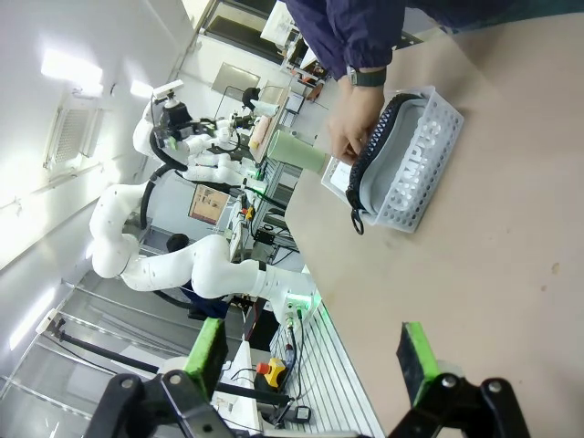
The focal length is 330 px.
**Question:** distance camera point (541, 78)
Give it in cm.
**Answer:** 28.5cm

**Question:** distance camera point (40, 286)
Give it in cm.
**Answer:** 249.8cm

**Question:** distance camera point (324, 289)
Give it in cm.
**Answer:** 67.7cm

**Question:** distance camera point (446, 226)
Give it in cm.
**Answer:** 39.7cm

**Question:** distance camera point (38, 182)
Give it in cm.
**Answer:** 208.8cm

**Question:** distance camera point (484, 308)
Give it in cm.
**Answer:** 29.7cm

